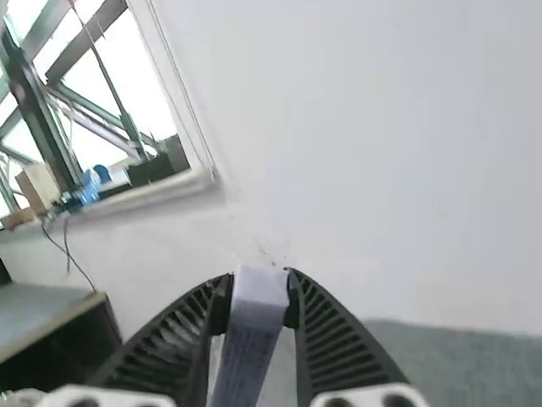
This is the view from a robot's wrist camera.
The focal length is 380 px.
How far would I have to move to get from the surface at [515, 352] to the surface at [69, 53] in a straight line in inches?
45.9 inches.
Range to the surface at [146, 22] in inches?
22.7 inches.
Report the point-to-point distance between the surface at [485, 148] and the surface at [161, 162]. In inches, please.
20.4 inches.
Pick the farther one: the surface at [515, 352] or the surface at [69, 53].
The surface at [69, 53].
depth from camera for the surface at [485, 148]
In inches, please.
14.4 inches.
